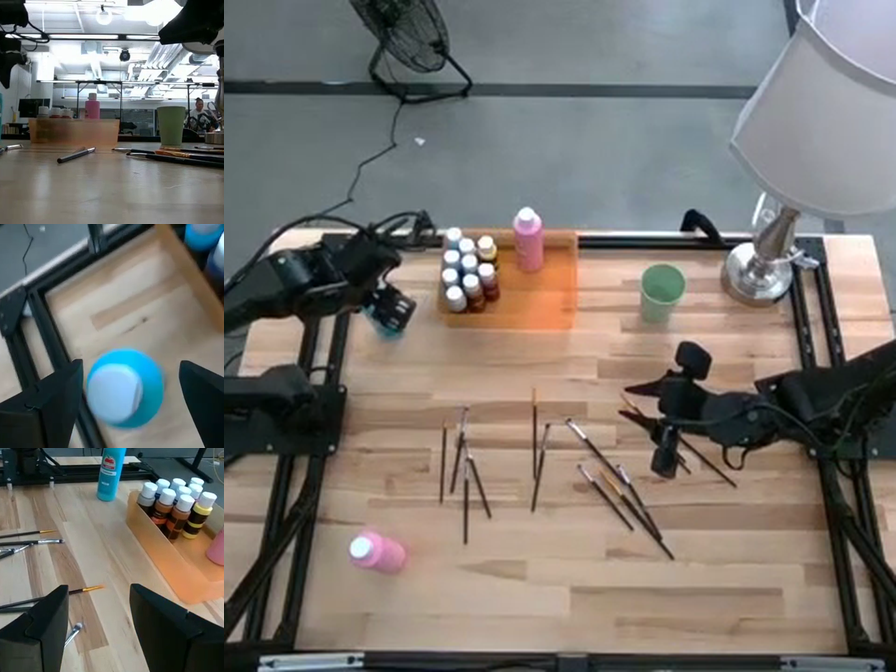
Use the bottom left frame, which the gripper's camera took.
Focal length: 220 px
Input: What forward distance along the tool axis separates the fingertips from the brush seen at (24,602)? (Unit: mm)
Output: 180 mm.
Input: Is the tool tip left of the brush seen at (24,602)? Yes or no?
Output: No.
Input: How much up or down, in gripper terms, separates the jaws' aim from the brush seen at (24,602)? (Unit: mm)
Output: Down by 124 mm.
